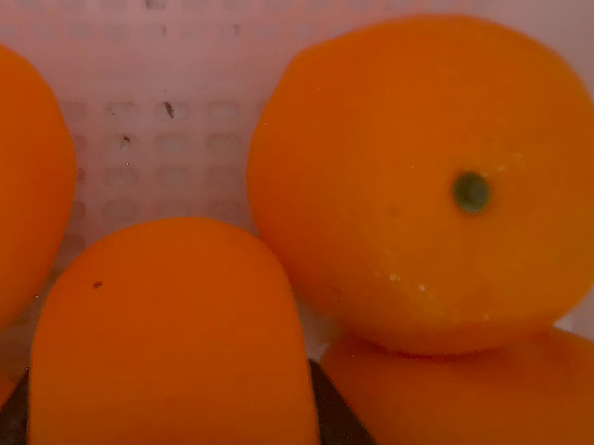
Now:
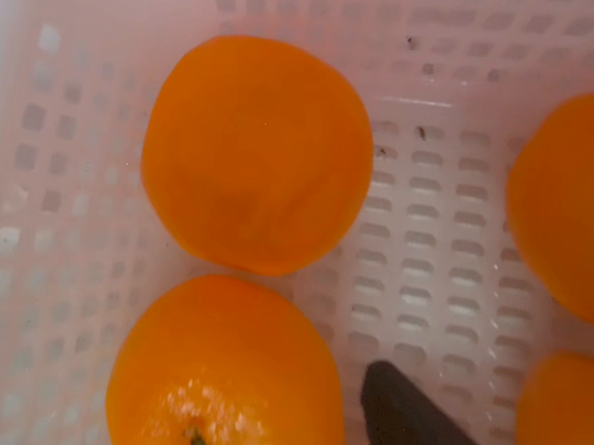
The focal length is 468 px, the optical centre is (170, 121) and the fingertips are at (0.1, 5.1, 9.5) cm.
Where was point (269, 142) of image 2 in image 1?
out of view
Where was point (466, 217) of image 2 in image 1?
[220, 206]
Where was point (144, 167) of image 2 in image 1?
out of view
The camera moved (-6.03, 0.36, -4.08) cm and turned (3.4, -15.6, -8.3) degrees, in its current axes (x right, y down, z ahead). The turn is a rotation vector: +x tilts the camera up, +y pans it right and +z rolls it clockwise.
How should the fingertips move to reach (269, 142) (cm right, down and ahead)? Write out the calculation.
Match in image 1: out of view, so can't triangulate
Depth by eye ≈ 13.9 cm
Right of the camera = (x - centre x) · depth / focal length = (269 - 170) · 13.9 / 468 = 2.9 cm
Down from the camera = (y - centre y) · depth / focal length = (142 - 121) · 13.9 / 468 = 0.6 cm
From the fingertips = (right, down, depth) - fingertips = (2.9, 0.6, 13.9) - (0.1, 5.1, 9.5) = (2.8, -4.5, 4.4) cm
Would closing now pinch that exact spot? no
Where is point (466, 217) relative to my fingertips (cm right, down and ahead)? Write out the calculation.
Match in image 1: (220, 206)
Lens distortion: small
Corrected for the turn = (220, 206) rotated by (-3.4, 15.6, 8.3) degrees = (341, 258)
Parallax in x = 341 - 466 = -125 px
Pixels from centre = 341 - 170 = 171 px
Depth = (focal length · move right - pixels from centre · move ahead) / parallax = (468 · (-6.03) - 171 · (-4.08)) / (-125) = (-2822.04 - (-697.68)) / (-125) = -2124.36 / (-125) = 17.0 cm
Right of the camera ≈ 10.8 cm
Down from the camera ≈ 3.2 cm
From the fingertips = (right, down, depth) - fingertips = (10.8, 3.2, 17.0) - (0.1, 5.1, 9.5) = (10.7, -1.9, 7.5) cm
Would closing now pinch that exact spot? no
